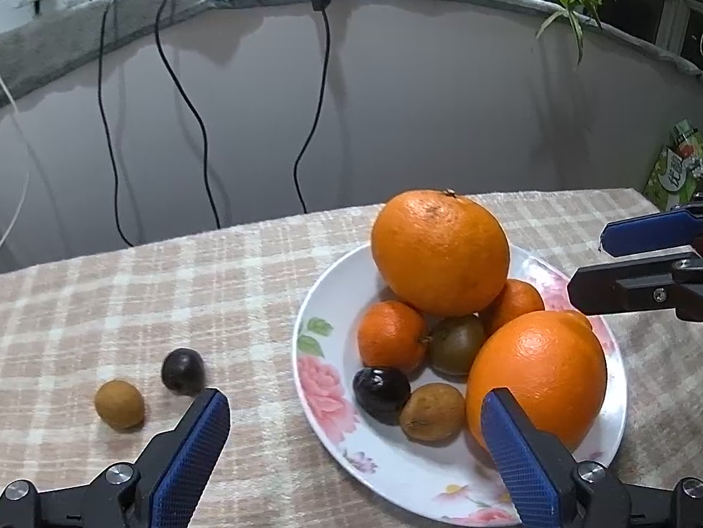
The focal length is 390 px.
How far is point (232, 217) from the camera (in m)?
0.489
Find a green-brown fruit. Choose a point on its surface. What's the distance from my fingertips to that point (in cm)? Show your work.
Where the fingertips would meet: pixel (355, 390), depth ~ 13.1 cm
Green-brown fruit: pixel (458, 345), depth ~ 19.0 cm
Forward = object depth - fingertip depth = 19.0 - 13.1 = 5.9 cm
Right of the fingertips ~ 5.1 cm
Down from the fingertips ~ -0.7 cm
Distance = sqrt(forward**2 + right**2 + down**2) = sqrt(5.9**2 + 5.1**2 + (-0.7)**2) = 7.8 cm
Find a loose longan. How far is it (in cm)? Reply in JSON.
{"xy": [120, 405], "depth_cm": 16.4}
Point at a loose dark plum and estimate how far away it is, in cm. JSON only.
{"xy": [183, 371], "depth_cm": 18.4}
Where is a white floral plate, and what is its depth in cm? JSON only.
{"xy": [325, 407], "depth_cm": 16.3}
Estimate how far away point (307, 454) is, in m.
0.176
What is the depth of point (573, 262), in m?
0.290
